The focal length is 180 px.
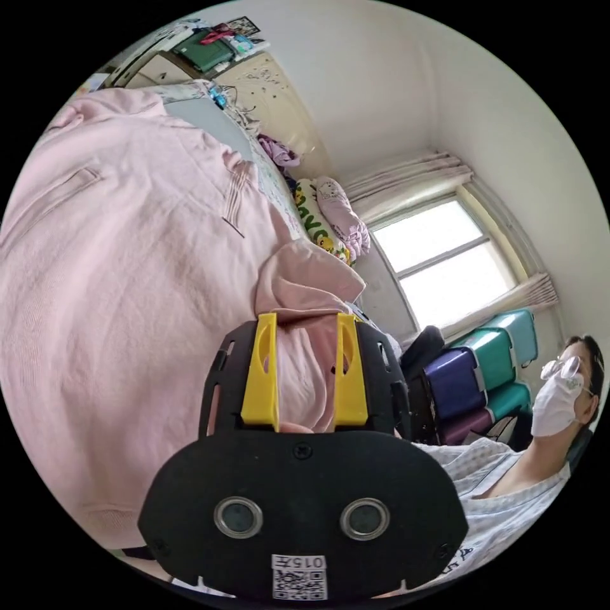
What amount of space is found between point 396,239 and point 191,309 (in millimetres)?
2659

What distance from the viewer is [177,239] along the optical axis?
0.175 meters

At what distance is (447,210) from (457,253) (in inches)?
31.21

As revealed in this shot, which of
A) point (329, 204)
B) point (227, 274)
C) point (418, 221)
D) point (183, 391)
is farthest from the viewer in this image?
point (418, 221)

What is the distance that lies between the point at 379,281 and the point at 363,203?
1102mm

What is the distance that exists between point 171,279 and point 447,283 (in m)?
2.529

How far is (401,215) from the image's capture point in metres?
2.185

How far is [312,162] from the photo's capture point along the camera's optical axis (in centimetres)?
205.2

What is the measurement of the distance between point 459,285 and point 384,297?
103.1 centimetres

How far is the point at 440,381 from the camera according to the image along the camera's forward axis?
3.093ft

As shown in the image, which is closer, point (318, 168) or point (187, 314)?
point (187, 314)

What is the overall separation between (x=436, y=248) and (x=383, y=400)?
2686mm

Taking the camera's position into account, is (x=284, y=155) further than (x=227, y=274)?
Yes

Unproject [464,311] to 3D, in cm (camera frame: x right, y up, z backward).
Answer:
(186.9, 0.1, -165.3)

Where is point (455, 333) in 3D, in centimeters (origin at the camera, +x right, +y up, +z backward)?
(143.5, -22.2, -138.4)

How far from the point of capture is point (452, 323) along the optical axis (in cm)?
142.9

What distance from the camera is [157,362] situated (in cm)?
11.5

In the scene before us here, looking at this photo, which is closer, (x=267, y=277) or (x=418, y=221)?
(x=267, y=277)

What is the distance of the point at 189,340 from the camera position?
0.154 m

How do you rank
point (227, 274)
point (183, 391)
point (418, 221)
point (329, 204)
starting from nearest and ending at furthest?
point (183, 391), point (227, 274), point (329, 204), point (418, 221)

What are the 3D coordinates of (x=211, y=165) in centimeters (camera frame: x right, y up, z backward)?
(-24.3, 36.4, -31.6)

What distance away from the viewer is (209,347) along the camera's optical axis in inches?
6.84

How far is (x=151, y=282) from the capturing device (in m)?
0.134
